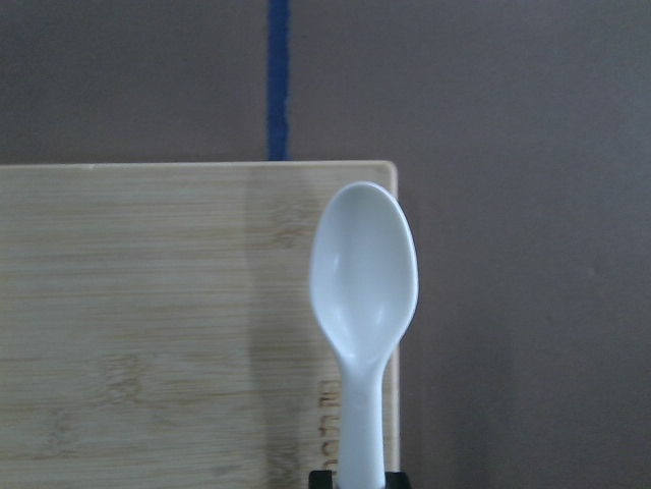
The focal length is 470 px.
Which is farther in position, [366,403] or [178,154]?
[178,154]

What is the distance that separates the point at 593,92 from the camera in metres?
0.209

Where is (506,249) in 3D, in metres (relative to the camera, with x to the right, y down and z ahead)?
(0.076, 0.001, 0.201)

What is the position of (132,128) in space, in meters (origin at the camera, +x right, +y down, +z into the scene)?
(-0.082, -0.050, 0.200)

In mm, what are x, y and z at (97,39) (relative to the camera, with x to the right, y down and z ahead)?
(-98, -89, 203)

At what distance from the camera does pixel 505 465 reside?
19.6cm

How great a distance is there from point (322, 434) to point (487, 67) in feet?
0.558

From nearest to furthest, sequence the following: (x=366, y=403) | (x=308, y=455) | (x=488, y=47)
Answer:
(x=366, y=403) < (x=308, y=455) < (x=488, y=47)

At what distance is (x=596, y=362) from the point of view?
202 millimetres

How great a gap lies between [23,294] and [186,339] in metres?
0.067

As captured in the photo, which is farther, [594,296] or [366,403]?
[594,296]

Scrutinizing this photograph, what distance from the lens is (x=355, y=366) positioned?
0.487 ft

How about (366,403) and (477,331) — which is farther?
(477,331)

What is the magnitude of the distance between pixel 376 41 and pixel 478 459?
0.600 ft

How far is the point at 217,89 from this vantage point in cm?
20.2

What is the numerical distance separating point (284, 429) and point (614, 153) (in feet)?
0.606

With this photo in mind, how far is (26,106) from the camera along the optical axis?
19.9 cm

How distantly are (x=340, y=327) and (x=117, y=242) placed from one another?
9.9 centimetres

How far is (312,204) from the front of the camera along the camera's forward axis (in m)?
0.193

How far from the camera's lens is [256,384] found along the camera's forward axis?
18.9 centimetres

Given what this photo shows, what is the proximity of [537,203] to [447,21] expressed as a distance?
0.089 meters

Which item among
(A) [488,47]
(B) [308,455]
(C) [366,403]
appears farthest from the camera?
(A) [488,47]

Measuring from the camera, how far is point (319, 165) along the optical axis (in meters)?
0.195
